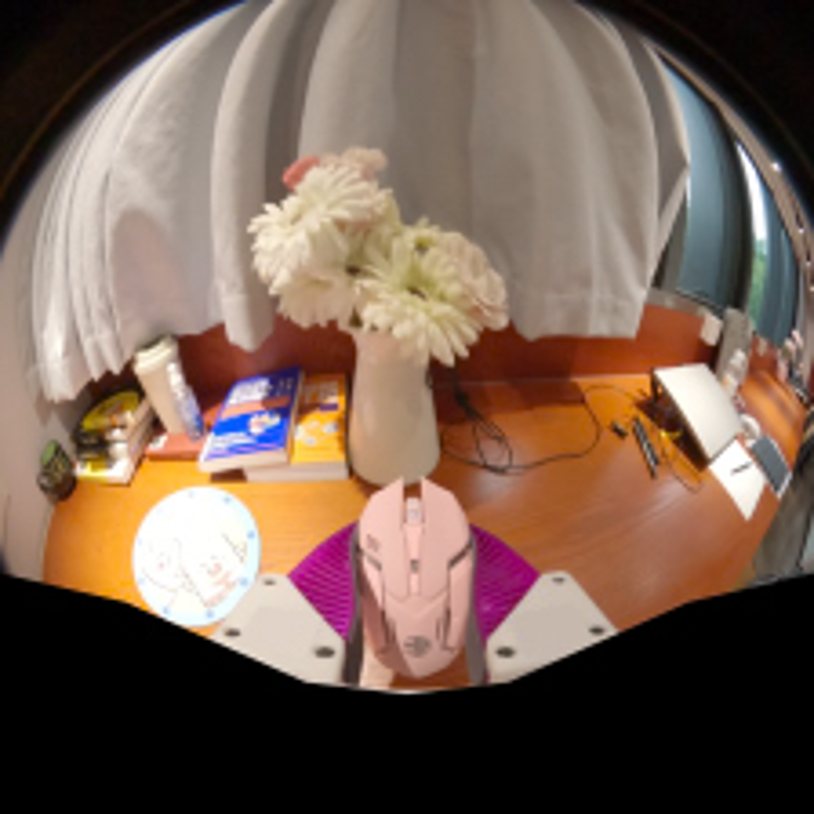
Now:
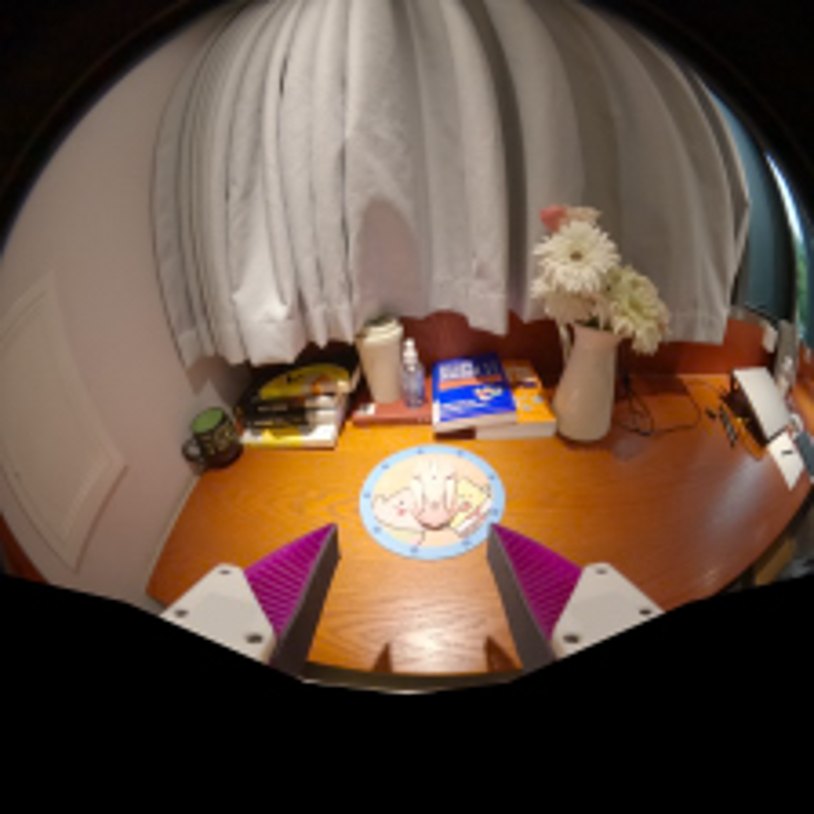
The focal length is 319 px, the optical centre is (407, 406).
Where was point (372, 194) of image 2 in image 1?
[123, 207]
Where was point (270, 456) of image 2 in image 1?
[90, 489]
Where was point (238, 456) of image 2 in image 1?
[72, 488]
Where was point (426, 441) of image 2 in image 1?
[201, 482]
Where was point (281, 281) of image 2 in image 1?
[59, 318]
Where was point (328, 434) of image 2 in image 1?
[122, 469]
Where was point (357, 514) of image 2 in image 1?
[131, 561]
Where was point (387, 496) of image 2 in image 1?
[153, 544]
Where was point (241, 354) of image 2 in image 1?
[49, 392]
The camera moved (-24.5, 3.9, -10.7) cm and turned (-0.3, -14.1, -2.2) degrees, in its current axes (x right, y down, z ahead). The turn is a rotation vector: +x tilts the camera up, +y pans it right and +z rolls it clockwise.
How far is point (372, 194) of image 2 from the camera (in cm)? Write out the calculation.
Same point in image 1: (123, 207)
Lens distortion: too large to triangulate
Estimated depth ≈ 38.7 cm
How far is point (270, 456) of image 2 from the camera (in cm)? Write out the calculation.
Same point in image 1: (90, 489)
Lens distortion: too large to triangulate
Estimated depth ≈ 58.2 cm
